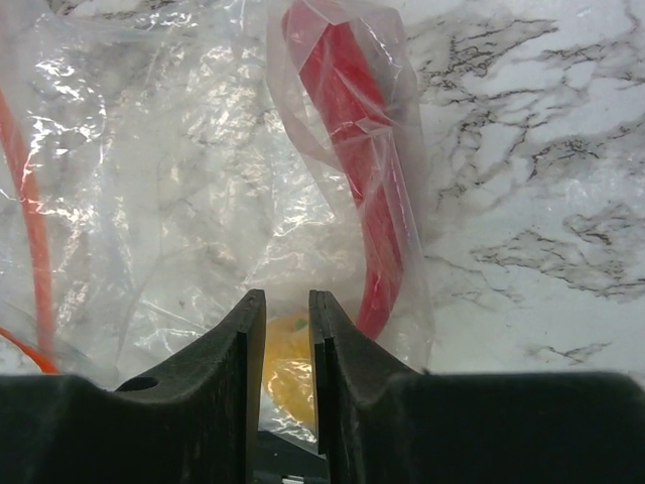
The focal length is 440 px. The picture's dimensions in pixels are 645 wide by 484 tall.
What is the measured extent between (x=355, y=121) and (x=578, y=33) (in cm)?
9.1

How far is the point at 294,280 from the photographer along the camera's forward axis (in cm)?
24.6

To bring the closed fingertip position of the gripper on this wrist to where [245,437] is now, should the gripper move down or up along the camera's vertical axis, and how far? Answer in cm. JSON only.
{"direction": "down", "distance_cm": 2.6}

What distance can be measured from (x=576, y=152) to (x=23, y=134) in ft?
1.053

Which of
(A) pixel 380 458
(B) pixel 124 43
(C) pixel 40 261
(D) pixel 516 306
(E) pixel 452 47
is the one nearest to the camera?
(A) pixel 380 458

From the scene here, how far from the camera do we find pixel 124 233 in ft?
0.922

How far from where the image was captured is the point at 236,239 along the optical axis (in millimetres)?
254

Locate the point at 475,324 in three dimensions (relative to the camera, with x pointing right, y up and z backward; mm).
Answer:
(77, -42, -224)

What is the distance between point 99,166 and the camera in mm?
269

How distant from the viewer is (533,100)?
0.182 meters

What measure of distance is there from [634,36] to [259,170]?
0.555 feet

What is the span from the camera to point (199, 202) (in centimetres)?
25.4

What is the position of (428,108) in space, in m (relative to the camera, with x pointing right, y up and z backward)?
(0.047, 0.059, -0.196)

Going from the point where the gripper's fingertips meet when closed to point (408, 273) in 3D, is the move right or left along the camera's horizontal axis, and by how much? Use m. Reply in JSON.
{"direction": "right", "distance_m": 0.055}

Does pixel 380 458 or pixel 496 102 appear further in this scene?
pixel 496 102

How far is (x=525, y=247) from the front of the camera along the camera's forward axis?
0.203 meters

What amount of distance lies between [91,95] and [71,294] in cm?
15.3

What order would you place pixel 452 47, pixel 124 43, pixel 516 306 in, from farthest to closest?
1. pixel 124 43
2. pixel 516 306
3. pixel 452 47

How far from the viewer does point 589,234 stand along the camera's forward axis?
192mm

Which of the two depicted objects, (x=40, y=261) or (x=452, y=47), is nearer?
(x=452, y=47)

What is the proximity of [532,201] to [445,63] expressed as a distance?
7.1 centimetres

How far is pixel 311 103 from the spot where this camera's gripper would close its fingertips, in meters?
0.097

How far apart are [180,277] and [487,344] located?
0.611 ft

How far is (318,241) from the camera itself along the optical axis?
235mm

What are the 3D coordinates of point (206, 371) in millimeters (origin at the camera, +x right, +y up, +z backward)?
(-21, -24, -79)

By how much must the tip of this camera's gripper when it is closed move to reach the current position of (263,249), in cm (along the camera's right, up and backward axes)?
(-2.2, 1.5, -10.1)

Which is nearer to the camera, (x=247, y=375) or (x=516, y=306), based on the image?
(x=247, y=375)
